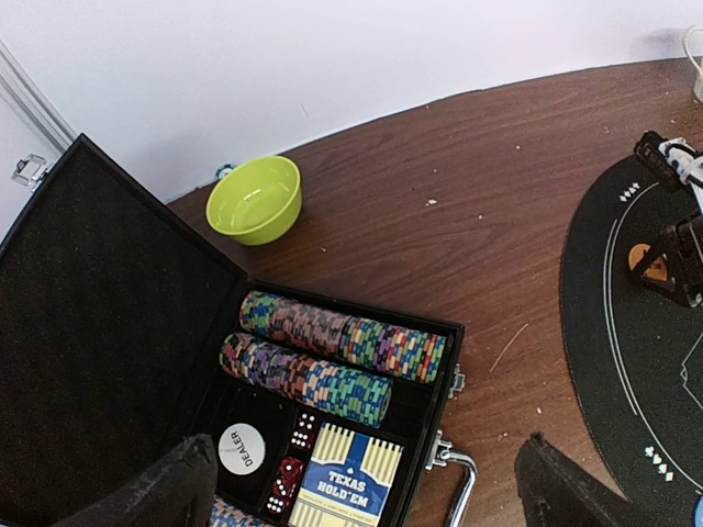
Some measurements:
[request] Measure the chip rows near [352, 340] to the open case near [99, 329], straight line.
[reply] Approx. 0.204 m
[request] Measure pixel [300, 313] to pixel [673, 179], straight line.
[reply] Approx. 0.329 m
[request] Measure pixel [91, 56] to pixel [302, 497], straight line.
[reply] Approx. 0.515 m
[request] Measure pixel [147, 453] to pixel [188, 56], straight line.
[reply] Approx. 0.429 m
